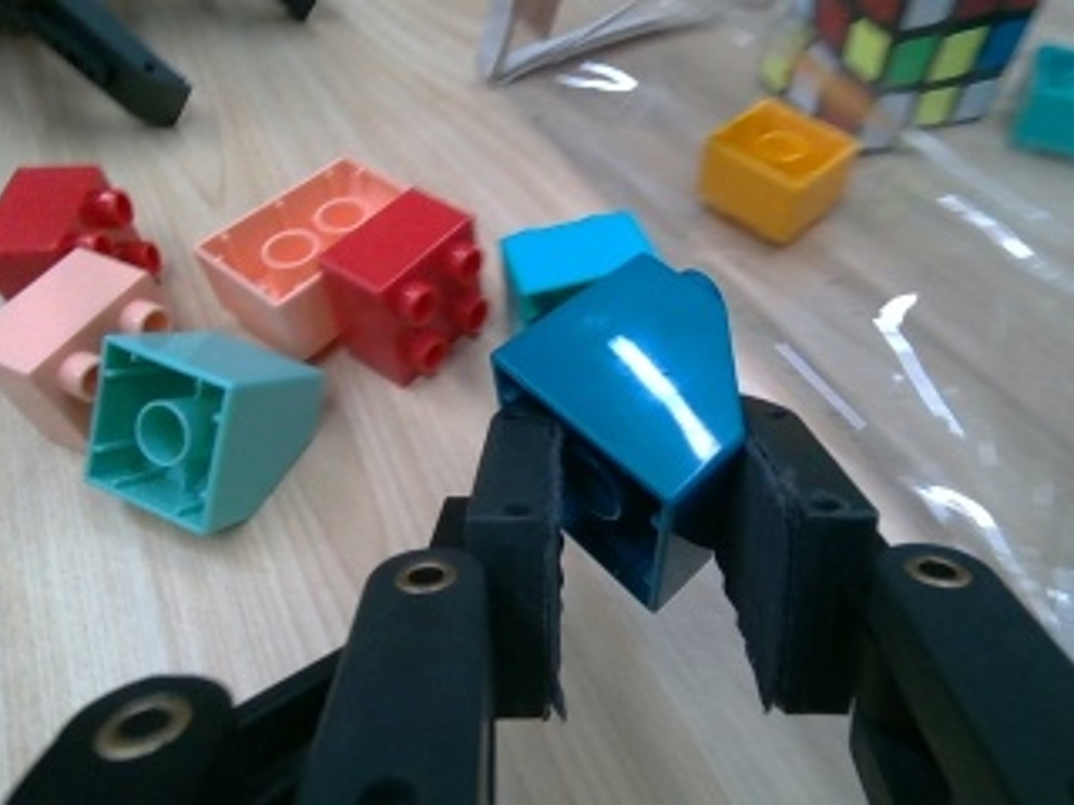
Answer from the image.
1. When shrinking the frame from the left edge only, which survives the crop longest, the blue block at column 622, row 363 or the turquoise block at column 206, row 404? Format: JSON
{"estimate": "the blue block"}
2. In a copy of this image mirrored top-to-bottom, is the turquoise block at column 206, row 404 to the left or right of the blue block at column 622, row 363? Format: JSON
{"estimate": "left"}
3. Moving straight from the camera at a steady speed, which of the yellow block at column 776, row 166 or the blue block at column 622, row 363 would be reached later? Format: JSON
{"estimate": "the yellow block"}
